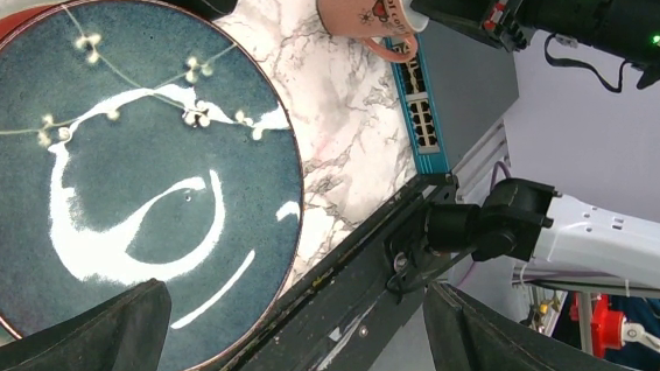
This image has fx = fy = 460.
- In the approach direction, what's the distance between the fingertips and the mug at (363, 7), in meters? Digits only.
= 0.325
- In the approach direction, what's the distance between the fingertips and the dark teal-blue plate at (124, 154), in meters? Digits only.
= 0.119
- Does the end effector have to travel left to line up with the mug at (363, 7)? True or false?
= False.
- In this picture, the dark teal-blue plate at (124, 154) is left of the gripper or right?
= left
